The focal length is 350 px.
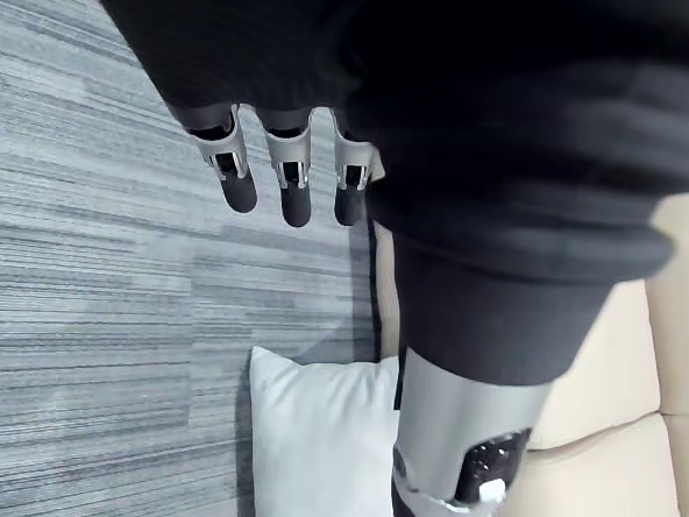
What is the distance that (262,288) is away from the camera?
62.5 centimetres

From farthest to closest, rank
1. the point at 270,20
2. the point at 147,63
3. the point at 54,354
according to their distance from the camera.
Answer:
1. the point at 54,354
2. the point at 147,63
3. the point at 270,20

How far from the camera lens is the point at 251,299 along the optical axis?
24.04 inches

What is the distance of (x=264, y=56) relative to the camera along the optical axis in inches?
2.85

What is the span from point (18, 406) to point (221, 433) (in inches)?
9.68

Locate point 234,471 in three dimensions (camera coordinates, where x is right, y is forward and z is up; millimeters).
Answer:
(-166, 535, -322)

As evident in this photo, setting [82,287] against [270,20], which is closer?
[270,20]

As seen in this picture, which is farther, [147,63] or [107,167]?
[107,167]

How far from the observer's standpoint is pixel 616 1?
36mm

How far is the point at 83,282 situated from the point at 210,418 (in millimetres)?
260

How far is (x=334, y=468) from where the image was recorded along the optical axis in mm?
516

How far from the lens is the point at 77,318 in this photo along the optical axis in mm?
484

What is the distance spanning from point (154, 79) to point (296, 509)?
0.58 m

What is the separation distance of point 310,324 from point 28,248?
0.41 metres

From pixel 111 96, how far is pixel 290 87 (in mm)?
624

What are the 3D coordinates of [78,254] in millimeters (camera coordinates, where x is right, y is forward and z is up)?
(-360, 499, 5)

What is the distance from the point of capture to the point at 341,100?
7.2cm

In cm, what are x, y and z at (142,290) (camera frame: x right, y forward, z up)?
(-29.3, 52.9, -4.7)

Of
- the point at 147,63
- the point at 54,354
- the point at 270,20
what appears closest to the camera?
the point at 270,20

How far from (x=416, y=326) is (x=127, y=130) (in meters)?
0.64

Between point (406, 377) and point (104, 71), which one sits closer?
point (406, 377)

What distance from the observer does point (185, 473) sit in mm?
507

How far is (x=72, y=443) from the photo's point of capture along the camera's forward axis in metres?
0.45
